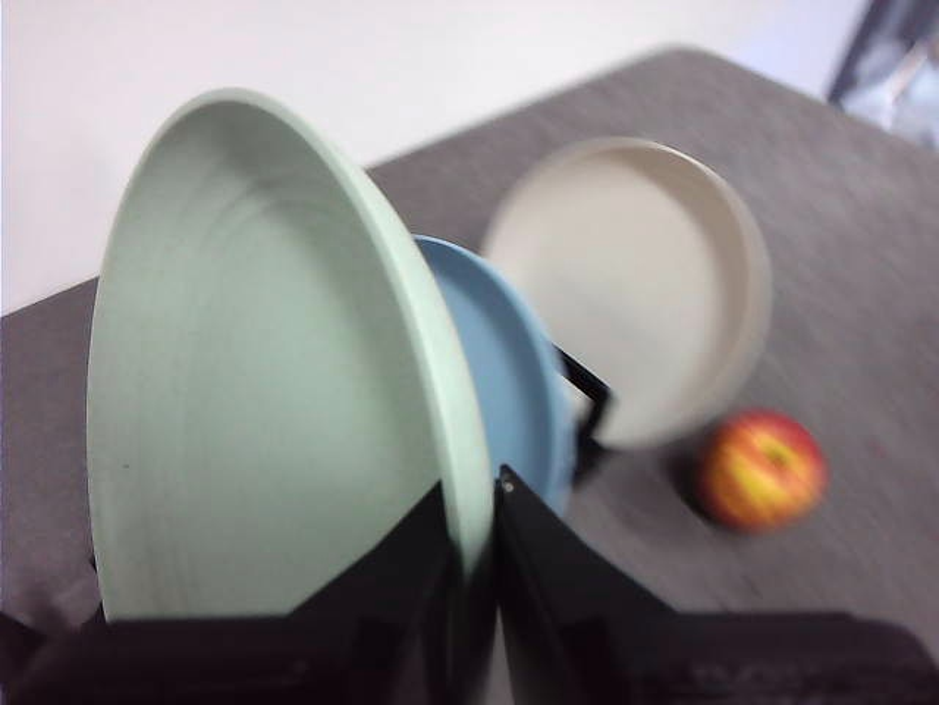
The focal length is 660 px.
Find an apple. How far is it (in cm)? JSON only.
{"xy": [765, 476], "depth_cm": 39.8}
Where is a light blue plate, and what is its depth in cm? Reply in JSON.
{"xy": [509, 353], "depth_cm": 32.4}
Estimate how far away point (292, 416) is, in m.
0.182
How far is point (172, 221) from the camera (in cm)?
20.3
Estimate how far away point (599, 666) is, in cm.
6.4
